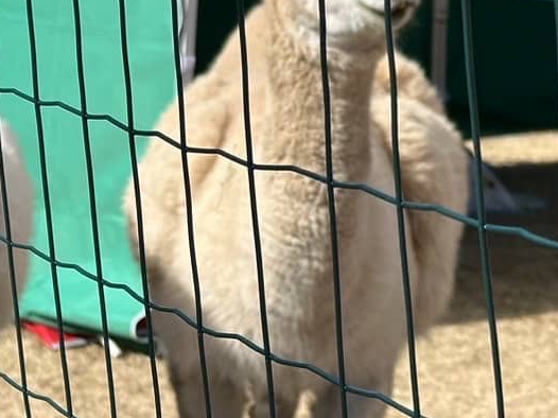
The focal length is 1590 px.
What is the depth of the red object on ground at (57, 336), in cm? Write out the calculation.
Edges: (22, 323), (90, 343)
Actual size: about 26.4 cm
Apparent size = sqrt((90 - 22)^2 + (343 - 323)^2) = 71 px
Depth = focal length * actual size / apparent size = 1590 * 26.4 / 71 = 591.2 cm
